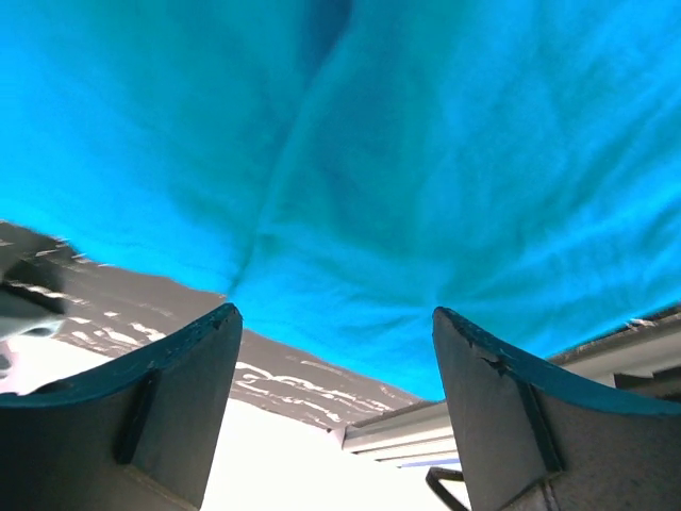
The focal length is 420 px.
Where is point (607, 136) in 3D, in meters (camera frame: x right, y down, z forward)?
(0.059, -0.027, 0.092)

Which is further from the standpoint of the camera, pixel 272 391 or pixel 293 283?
pixel 272 391

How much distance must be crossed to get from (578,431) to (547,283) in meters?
0.085

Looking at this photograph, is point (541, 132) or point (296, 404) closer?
point (541, 132)

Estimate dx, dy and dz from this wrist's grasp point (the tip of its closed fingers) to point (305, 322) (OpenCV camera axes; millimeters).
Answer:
(-14, 9, 38)

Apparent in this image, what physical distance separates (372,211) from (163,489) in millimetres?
90

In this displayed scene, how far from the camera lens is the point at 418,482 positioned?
0.487 m

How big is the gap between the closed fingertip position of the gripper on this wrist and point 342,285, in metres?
0.015

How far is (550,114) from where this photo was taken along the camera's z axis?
93 mm

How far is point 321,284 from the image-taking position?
163mm

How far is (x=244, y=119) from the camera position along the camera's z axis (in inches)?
4.35

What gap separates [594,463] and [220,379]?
98mm

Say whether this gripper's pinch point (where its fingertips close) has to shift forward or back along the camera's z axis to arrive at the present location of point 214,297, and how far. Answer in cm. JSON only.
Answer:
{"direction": "forward", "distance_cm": 5.4}

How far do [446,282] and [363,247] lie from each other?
0.034 meters

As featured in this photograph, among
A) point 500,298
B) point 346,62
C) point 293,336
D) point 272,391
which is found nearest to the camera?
point 346,62

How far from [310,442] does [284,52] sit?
438 millimetres

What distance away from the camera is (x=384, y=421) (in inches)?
13.63

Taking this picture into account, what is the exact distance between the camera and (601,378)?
0.191 meters

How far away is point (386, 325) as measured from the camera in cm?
17.7

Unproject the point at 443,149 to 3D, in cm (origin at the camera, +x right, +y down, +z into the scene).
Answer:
(2.6, -2.8, 10.6)

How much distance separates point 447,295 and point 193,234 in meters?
0.100

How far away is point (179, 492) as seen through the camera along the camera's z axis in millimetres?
93

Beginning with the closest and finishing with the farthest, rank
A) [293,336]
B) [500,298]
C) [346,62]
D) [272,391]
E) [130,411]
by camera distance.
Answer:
[130,411] < [346,62] < [500,298] < [293,336] < [272,391]

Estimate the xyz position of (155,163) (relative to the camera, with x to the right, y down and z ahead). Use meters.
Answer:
(-0.060, -0.031, 0.133)

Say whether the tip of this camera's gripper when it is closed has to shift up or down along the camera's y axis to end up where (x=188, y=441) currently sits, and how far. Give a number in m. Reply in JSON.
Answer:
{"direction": "down", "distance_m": 0.024}

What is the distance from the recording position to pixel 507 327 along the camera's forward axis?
0.520ft

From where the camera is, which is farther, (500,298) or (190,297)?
(190,297)
